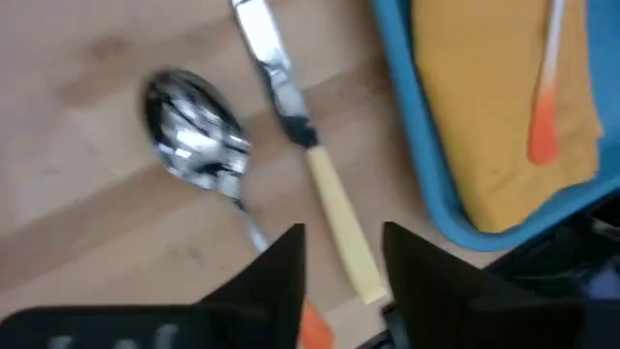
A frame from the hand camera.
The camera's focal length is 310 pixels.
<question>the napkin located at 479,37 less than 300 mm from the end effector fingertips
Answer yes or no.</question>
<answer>Yes.</answer>
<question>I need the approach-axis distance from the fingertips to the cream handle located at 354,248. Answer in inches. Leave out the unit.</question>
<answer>3</answer>
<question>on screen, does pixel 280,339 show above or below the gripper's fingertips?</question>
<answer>Below.</answer>
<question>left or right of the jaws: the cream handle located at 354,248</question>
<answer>right</answer>
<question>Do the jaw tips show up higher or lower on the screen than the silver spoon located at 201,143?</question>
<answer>Lower.</answer>
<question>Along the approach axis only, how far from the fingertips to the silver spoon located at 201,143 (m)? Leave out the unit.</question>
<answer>0.05</answer>
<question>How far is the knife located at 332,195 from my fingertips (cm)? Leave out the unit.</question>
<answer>8</answer>
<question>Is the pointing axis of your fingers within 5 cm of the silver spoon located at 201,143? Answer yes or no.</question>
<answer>No.</answer>
